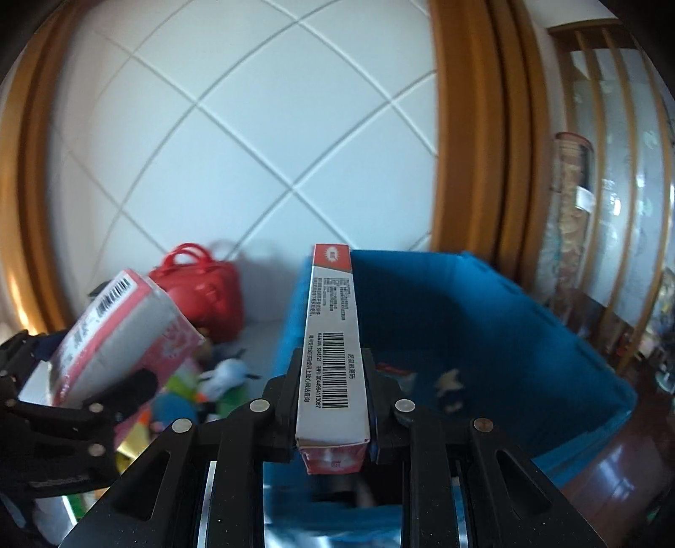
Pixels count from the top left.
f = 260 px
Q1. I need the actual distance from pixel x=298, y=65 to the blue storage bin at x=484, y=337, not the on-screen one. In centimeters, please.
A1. 87.2

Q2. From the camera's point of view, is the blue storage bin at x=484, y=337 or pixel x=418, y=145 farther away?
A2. pixel x=418, y=145

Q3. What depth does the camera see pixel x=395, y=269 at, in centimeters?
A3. 62.5

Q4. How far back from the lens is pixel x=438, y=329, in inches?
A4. 26.5

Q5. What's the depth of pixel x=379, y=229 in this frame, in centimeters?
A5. 79.5

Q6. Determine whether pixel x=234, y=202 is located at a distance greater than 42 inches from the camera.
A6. Nope

